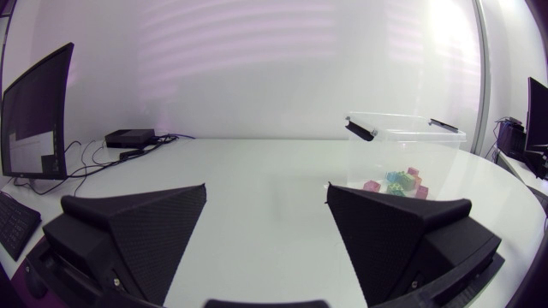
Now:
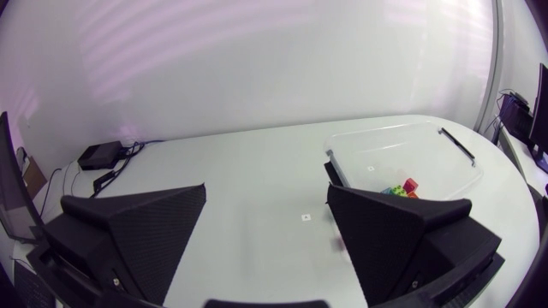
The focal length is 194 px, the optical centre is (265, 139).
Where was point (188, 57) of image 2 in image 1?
[234, 69]
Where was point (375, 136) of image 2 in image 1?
[377, 118]
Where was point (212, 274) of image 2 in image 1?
[240, 218]
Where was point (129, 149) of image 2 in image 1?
[161, 138]
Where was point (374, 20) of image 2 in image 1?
[378, 58]
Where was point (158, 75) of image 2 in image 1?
[205, 79]
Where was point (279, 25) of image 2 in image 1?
[307, 56]
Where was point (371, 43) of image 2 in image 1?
[376, 76]
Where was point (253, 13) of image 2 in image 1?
[289, 44]
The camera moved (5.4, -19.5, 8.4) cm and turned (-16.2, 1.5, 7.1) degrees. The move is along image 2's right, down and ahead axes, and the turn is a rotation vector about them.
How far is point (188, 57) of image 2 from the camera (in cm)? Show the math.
In image 1: (234, 69)
Lens distortion: too large to triangulate
Depth by eye ~ 54.7 cm
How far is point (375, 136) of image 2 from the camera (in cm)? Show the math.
In image 1: (377, 118)
Lens distortion: too large to triangulate
Depth by eye ~ 30.9 cm
